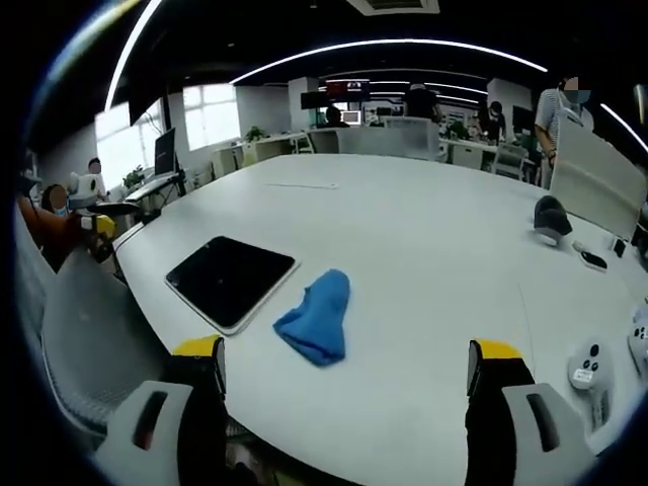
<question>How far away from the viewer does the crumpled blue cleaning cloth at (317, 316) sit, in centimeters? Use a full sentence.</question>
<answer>The camera is separated from the crumpled blue cleaning cloth at (317, 316) by 21.5 centimeters.</answer>
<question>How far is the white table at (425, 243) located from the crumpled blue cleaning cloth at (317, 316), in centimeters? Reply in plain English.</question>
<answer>Straight-line distance, the white table at (425, 243) to the crumpled blue cleaning cloth at (317, 316): 24.1 centimeters.</answer>
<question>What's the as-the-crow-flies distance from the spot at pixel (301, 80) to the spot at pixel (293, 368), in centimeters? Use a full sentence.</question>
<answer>A string stretched from the spot at pixel (301, 80) to the spot at pixel (293, 368) would measure 635.9 centimeters.</answer>
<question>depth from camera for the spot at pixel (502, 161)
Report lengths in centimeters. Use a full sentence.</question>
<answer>The estimated depth of the spot at pixel (502, 161) from the camera is 205.1 centimeters.</answer>
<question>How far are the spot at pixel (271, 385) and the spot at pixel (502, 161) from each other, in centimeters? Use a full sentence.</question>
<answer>Going straight from the spot at pixel (271, 385) to the spot at pixel (502, 161) covers 323.2 centimeters.</answer>
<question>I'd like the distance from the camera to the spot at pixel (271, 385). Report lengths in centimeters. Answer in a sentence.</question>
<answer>The camera's distance to the spot at pixel (271, 385) comes out to 16.8 centimeters.</answer>
